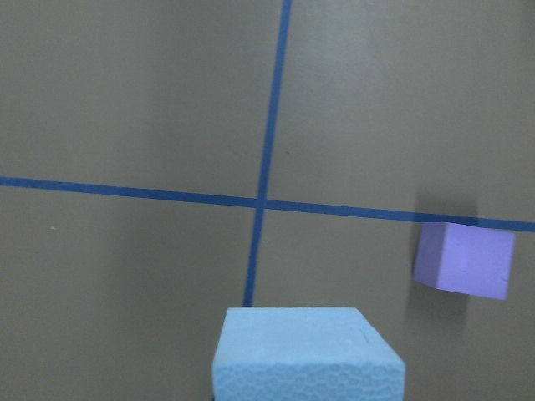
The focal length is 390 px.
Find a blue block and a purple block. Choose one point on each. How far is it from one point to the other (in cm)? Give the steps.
Blue block: pixel (277, 354), depth ≈ 12.6 cm
Purple block: pixel (465, 259), depth ≈ 34.1 cm
Gap across the image ≈ 17.2 cm
Depth gap = 34.1 - 12.6 = 21.5 cm
Straight-line distance = √(gap across the image² + depth gap²) = √(17.2² + 21.5²) = 27.5 cm
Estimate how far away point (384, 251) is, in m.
0.402
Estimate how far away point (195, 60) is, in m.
0.415
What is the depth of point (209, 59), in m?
0.415
